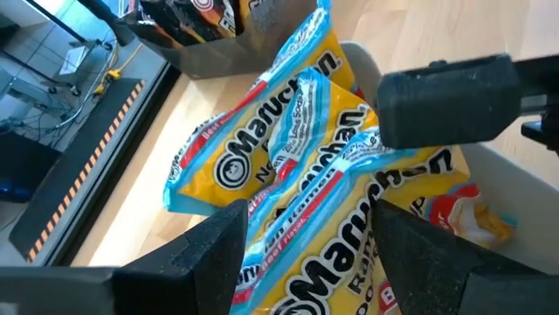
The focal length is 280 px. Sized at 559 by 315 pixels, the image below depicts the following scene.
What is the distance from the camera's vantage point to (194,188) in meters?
0.15

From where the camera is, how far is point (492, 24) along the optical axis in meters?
0.23

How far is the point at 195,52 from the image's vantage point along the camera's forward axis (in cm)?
32.9

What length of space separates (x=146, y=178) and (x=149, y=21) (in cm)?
18.0

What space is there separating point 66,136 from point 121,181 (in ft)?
6.84

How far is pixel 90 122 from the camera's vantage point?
189.3 centimetres

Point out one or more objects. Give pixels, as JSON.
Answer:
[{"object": "glossy yellow packets", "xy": [297, 166]}]

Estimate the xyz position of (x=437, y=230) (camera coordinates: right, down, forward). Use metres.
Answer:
(0.043, 0.019, 0.078)

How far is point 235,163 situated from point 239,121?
0.02 meters

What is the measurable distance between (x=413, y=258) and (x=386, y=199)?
0.105ft

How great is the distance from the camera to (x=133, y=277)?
0.130 ft

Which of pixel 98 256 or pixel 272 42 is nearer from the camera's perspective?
pixel 272 42

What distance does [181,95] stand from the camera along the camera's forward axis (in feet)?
1.26

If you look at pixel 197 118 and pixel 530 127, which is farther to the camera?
pixel 197 118

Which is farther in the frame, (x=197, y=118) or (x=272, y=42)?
(x=197, y=118)

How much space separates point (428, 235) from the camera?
0.243ft

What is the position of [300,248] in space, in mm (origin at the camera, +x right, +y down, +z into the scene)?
(7, 31, 99)

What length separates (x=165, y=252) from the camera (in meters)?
0.07
